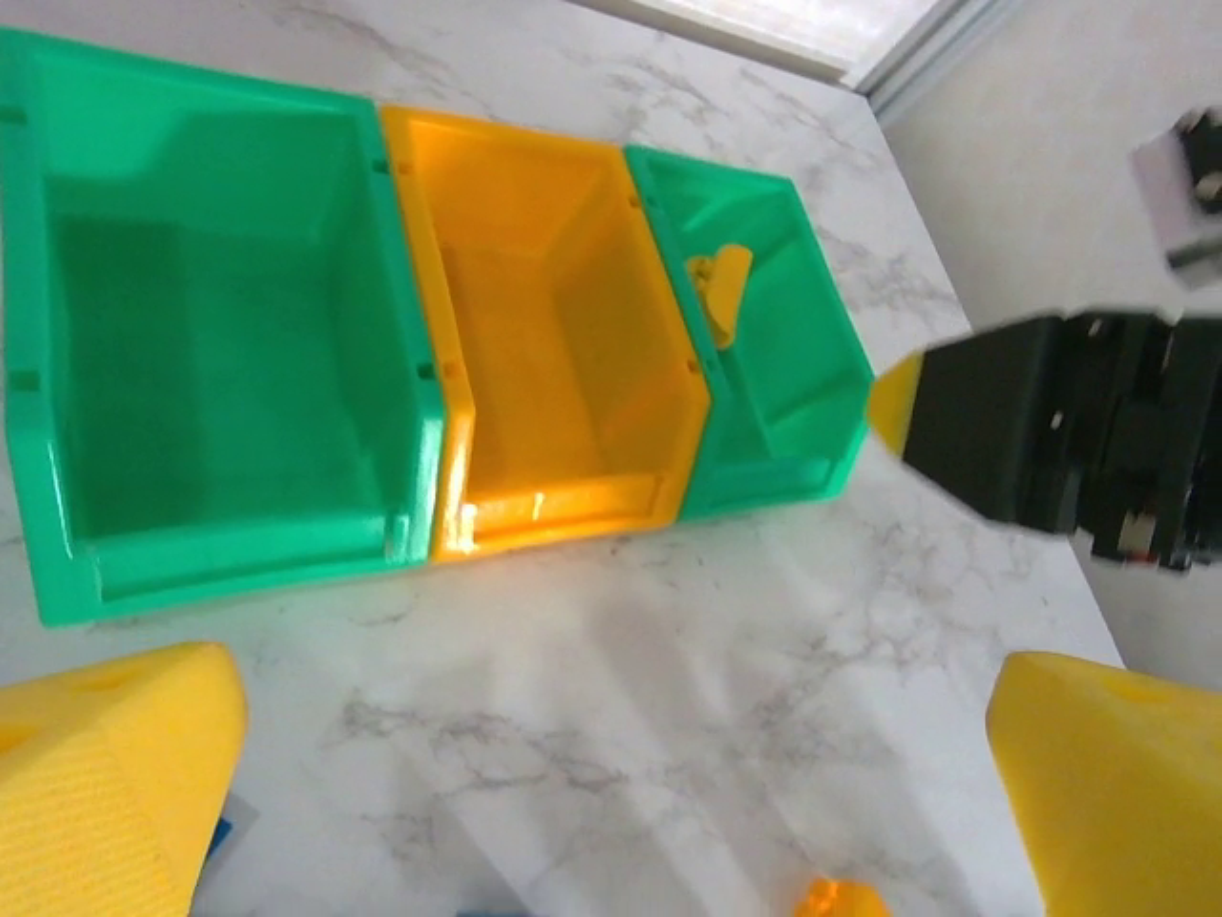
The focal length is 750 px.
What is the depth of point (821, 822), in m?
0.366
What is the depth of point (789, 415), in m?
0.435
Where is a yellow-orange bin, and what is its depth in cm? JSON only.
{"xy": [575, 392], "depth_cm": 38.8}
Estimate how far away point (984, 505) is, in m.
0.208
